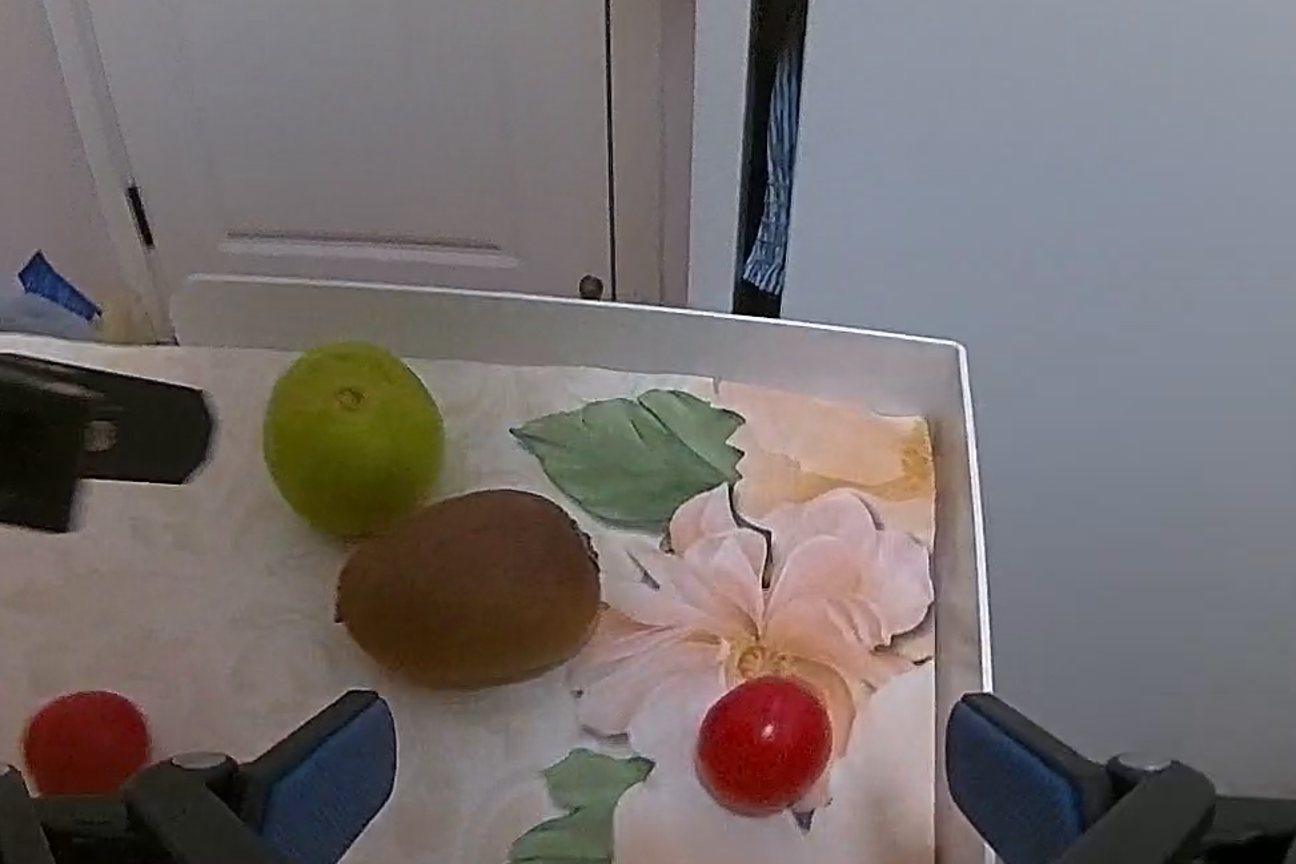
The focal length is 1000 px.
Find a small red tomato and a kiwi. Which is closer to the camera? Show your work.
Small red tomato: at (765, 743), depth ≈ 21.2 cm
Kiwi: at (484, 586), depth ≈ 23.4 cm
Compare the depths: 21.2 < 23.4
Answer: small red tomato
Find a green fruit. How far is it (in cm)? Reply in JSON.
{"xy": [350, 418], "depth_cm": 25.9}
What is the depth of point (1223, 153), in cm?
30.2
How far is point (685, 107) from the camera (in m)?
1.150
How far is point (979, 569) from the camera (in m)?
0.227
